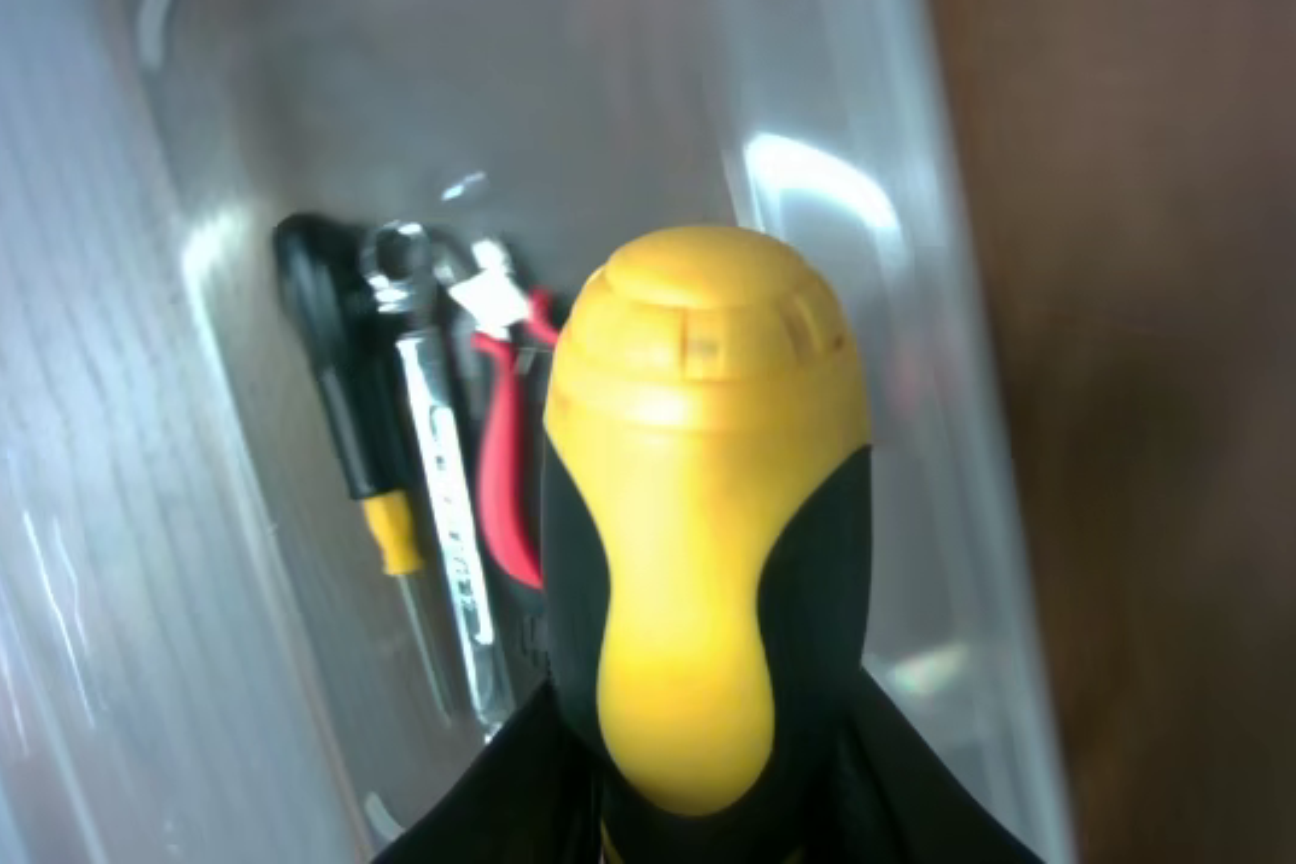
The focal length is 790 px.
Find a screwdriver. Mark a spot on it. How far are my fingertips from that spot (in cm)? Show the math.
Where the fingertips would meet: pixel (693, 713), depth ≈ 9.5 cm
Screwdriver: pixel (329, 300), depth ≈ 21.0 cm
Ahead = object depth − fingertip depth = 21.0 − 9.5 = 11.5 cm
Right of the fingertips ≈ -9.8 cm
Down from the fingertips ≈ -6.9 cm
Straight-line distance = √(ahead² + right² + down²) = √(11.5² + (-9.8)² + (-6.9)²) = 16.6 cm
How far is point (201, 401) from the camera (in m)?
0.218
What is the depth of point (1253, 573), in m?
0.267
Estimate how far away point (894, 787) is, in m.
0.064
